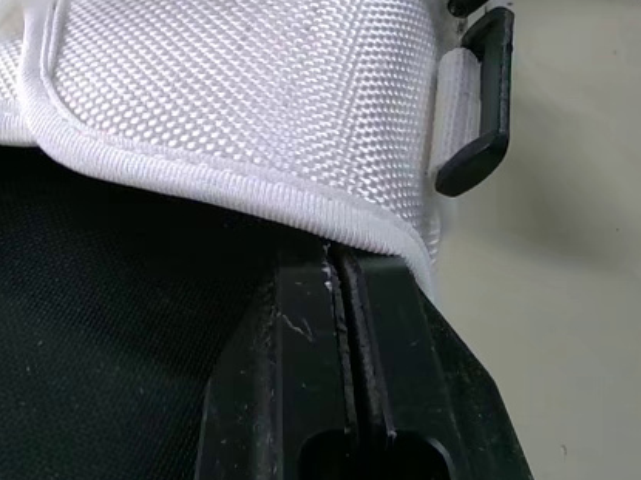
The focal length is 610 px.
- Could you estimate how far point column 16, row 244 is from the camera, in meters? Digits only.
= 0.101
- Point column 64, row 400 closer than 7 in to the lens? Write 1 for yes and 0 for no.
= 1
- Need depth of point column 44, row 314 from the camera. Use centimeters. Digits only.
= 9.3
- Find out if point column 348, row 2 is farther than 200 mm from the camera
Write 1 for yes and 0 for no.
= 0
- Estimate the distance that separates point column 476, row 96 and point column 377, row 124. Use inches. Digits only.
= 1.0
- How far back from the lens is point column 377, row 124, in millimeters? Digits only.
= 92
